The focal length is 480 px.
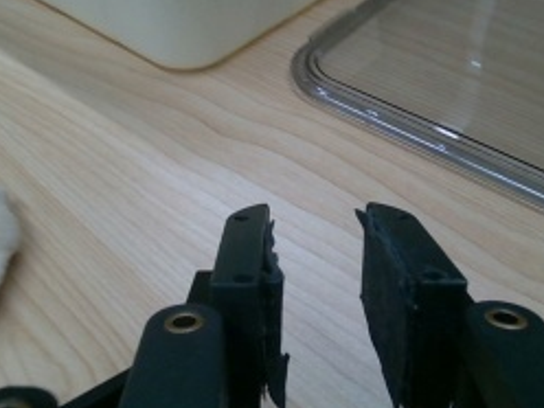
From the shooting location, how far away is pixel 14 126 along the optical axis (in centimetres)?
21.9

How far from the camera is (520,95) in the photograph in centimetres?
22.4

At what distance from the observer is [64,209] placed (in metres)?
0.186

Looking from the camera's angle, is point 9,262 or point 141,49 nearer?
point 9,262

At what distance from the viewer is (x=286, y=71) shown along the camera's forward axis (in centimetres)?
24.2

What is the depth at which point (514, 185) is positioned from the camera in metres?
0.187

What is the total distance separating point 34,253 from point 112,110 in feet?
0.267

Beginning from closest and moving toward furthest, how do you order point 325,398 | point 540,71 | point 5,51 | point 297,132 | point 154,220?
point 325,398 → point 154,220 → point 297,132 → point 540,71 → point 5,51

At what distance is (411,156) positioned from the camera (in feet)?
0.657

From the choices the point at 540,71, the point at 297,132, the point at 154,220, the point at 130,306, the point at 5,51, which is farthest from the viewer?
the point at 5,51

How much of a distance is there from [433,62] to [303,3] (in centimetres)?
8.2

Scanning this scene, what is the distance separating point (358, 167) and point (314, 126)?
3.1cm

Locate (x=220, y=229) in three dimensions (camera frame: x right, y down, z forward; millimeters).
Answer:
(-19, 9, 178)

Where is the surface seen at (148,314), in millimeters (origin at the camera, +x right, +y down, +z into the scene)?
(-40, 36, 155)

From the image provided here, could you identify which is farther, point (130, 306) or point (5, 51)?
point (5, 51)

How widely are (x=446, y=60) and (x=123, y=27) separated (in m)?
0.165

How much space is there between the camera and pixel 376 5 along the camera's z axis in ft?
0.908

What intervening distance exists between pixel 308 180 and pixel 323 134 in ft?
0.095

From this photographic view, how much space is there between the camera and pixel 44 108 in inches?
8.94

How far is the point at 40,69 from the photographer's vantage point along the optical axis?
24.8 centimetres

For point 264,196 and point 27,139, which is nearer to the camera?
point 264,196

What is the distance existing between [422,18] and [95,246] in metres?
0.215

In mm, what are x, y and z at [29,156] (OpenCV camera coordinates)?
(-104, -20, 206)
